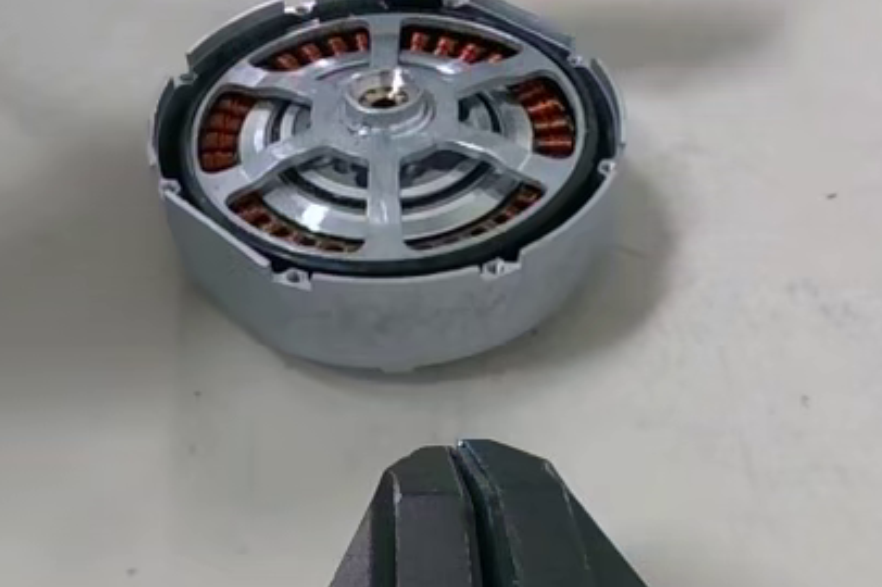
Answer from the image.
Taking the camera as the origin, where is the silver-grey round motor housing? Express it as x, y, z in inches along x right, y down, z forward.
(0.3, -1.6, 6.6)
